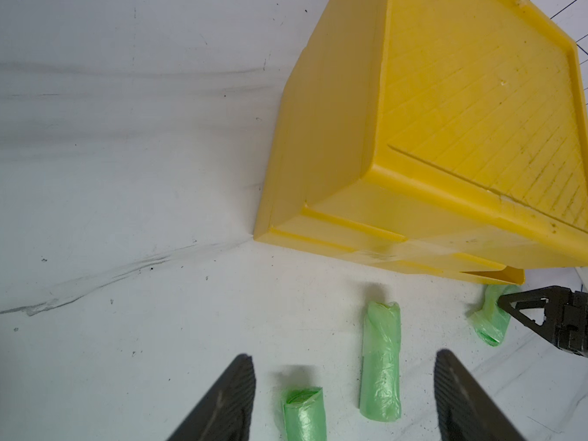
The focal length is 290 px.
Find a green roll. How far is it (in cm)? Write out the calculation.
Location: (380, 403)
Edges: (362, 361), (398, 361)
Apparent size = 398 - 362 = 36 px
True size ≈ 3.9 cm
Distance = focal length × true size / apparent size = 290 × 3.9 / 36 = 31.4 cm
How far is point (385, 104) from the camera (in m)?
0.14
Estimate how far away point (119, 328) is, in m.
0.24
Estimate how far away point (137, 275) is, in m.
0.25
